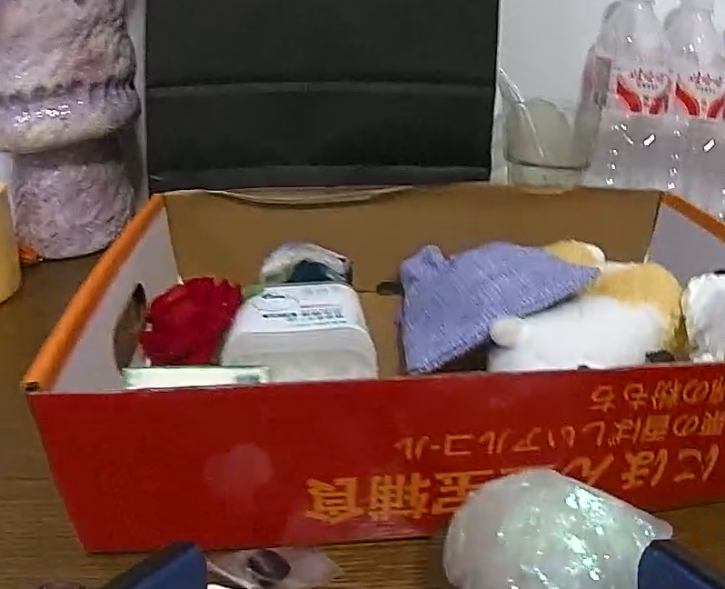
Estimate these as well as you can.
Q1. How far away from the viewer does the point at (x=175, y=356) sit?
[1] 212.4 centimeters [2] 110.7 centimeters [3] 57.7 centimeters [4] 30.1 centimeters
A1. [4] 30.1 centimeters

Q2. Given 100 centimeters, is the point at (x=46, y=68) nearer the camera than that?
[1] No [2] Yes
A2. [2] Yes

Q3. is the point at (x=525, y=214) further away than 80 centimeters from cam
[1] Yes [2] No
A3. [2] No

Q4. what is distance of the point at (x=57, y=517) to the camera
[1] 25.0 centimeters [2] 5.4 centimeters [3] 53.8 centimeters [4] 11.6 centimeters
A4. [1] 25.0 centimeters

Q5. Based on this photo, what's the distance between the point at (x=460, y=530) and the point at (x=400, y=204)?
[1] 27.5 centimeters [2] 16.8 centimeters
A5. [1] 27.5 centimeters

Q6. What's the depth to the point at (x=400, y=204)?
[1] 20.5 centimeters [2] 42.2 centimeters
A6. [2] 42.2 centimeters

